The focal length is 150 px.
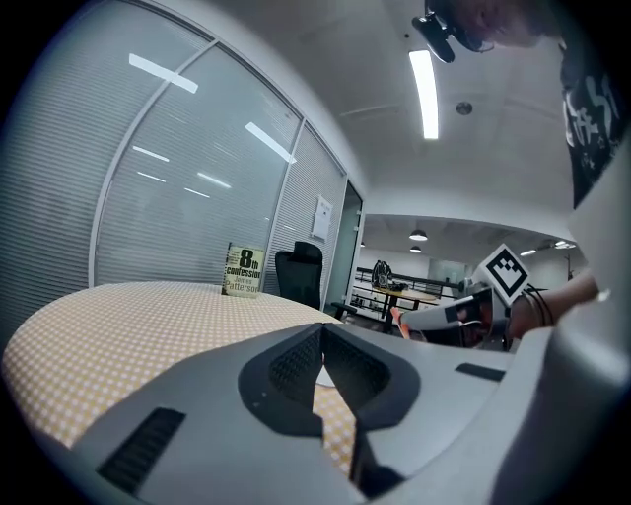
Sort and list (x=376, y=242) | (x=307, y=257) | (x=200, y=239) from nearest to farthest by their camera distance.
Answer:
(x=200, y=239), (x=307, y=257), (x=376, y=242)

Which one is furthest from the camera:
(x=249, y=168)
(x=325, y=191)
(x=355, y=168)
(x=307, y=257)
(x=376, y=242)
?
(x=376, y=242)

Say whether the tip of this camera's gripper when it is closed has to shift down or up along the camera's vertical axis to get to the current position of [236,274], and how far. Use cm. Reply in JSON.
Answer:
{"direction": "down", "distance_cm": 5.2}

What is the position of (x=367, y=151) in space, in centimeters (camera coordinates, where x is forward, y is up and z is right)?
(268.2, 210.2, 103.3)

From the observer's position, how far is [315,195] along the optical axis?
1573 millimetres

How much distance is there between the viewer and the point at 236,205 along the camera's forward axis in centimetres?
89.3

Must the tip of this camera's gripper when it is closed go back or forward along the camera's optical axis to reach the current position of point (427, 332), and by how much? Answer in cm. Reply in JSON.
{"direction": "forward", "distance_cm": 5.1}

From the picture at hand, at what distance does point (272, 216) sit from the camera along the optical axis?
1.156 meters

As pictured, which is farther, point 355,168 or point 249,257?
point 355,168

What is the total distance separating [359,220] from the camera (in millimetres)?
2867

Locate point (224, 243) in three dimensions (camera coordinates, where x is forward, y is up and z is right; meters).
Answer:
(0.862, 0.057, -0.596)

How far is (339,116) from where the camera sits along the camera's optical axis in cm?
170.7

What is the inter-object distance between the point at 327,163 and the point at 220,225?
1.482 metres

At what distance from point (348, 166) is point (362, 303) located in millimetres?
2966

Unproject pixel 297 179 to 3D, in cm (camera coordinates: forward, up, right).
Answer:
(131.6, 69.0, -19.2)

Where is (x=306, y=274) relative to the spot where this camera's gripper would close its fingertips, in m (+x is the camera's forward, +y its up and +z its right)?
(1.153, -0.140, -0.106)

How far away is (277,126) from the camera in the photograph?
102.3 centimetres

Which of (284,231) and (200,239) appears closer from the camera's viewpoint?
(200,239)

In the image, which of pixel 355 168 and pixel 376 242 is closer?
pixel 355 168

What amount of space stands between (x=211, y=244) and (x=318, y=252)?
2.765 ft

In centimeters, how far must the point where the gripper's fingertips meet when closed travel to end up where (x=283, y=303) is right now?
65.9

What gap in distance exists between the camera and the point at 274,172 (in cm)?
109.8

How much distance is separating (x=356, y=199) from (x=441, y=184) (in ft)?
5.432

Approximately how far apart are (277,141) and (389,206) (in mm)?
2366

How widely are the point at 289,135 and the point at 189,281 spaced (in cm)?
139.8

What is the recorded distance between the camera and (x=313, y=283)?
1313mm

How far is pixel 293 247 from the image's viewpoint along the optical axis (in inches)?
55.27
